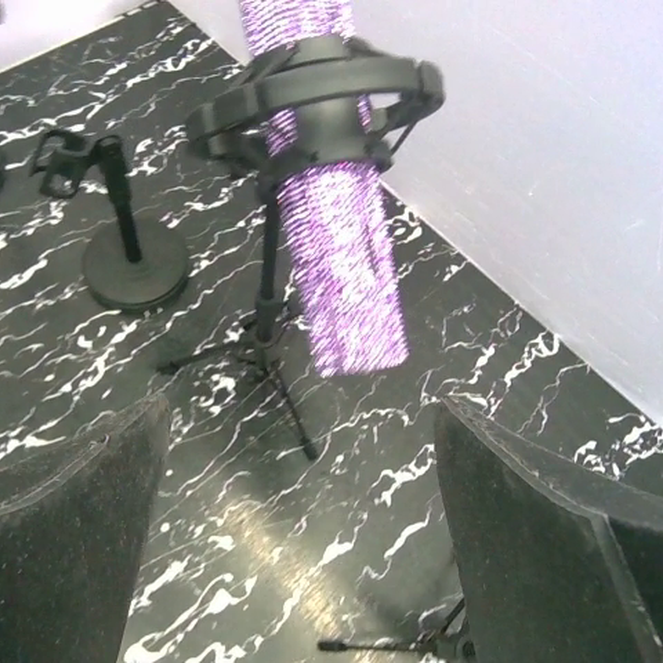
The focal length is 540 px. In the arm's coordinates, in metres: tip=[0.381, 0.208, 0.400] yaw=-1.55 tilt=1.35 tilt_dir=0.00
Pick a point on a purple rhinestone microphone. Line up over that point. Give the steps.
Purple rhinestone microphone: at (329, 203)
Going straight down, the gripper lands at: (260, 558)
Gap right in the image ≈ 0.011 m
Gap up in the image ≈ 0.078 m
Image right, in the arm's axes = (cos(yaw), sin(yaw)) = (cos(-1.55), sin(-1.55)) = (0.021, -1.000)
Image up, in the arm's axes = (-sin(yaw), cos(yaw)) = (1.000, 0.021)
Move = gap right × image right + gap up × image up = 0.011 × (0.021, -1.000) + 0.078 × (1.000, 0.021) = (0.078, -0.009) m
Target = tip + move = (0.381, 0.208) + (0.078, -0.009) = (0.459, 0.199) m
Distance to move = √(0.078² + (-0.009)²) = 0.079 m
Lined up before the move (within 0.02 m)? 0.079 ≥ 0.02, so no
